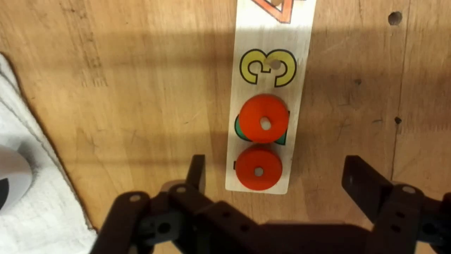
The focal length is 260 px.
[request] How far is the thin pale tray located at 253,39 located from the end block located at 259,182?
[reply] 11.1 cm
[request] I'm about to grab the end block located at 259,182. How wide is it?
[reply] 3.7 cm
